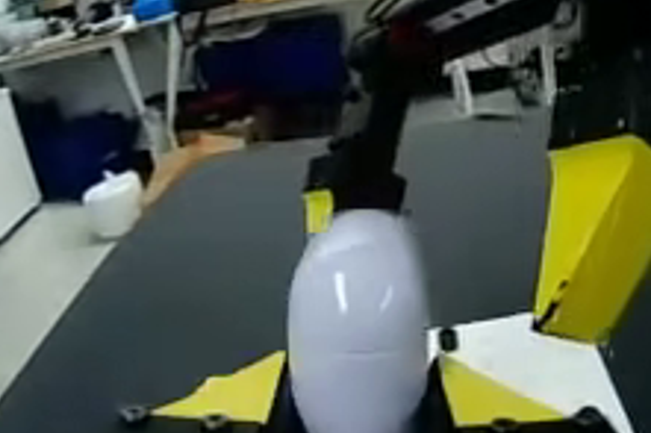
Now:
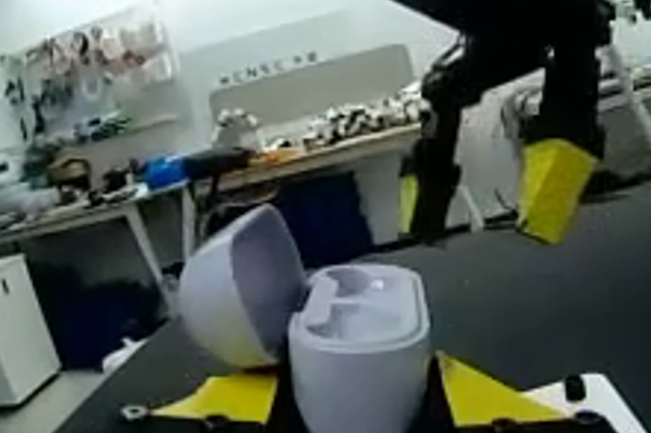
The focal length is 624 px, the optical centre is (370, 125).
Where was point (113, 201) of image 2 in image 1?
[99, 33]
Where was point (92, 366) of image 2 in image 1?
[73, 198]
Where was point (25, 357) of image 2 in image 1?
[6, 192]
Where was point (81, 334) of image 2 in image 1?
[62, 165]
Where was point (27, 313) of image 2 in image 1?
[11, 148]
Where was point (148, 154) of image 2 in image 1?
out of view
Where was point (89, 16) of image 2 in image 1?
out of view
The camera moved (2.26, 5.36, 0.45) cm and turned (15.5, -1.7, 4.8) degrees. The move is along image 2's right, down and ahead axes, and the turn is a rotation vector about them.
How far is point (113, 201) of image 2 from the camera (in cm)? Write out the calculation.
Match in image 1: (99, 33)
Lens distortion: too large to triangulate
Estimated depth ≈ 274.9 cm
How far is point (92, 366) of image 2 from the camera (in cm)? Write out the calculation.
Match in image 1: (73, 198)
Lens distortion: too large to triangulate
Estimated depth ≈ 257.8 cm
